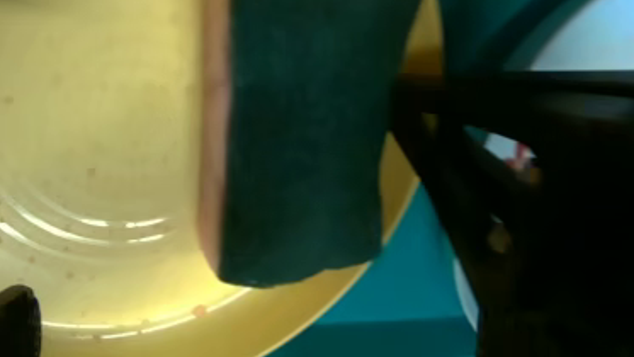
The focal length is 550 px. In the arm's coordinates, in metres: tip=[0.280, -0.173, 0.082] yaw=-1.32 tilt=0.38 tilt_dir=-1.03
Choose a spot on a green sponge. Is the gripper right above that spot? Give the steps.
Green sponge: at (300, 121)
Where the gripper would land: (158, 140)
Offset right in the picture ~ 0.033 m
Offset up in the picture ~ 0.012 m
Picture right, in the arm's axes = (cos(yaw), sin(yaw)) = (cos(-1.32), sin(-1.32)) = (0.248, -0.969)
Picture up, in the arm's axes = (-sin(yaw), cos(yaw)) = (0.969, 0.248)
Move = offset right * picture right + offset up * picture up = 0.033 * (0.248, -0.969) + 0.012 * (0.969, 0.248) = (0.020, -0.029) m
New position = tip + move = (0.280, -0.173) + (0.020, -0.029) = (0.300, -0.202) m
Distance to move = sqrt(0.020**2 + (-0.029)**2) = 0.035 m
Lined up (within 0.02 m)? 0.035 >= 0.02, so no
